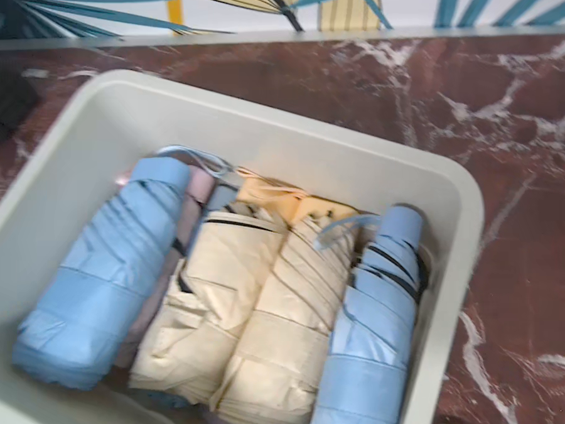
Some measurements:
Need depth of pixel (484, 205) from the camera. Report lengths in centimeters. approximately 37.2cm
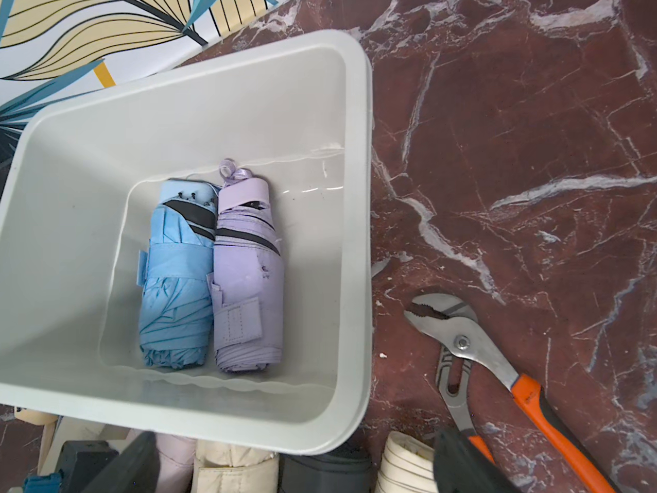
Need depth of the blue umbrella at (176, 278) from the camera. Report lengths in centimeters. approximately 30.2cm
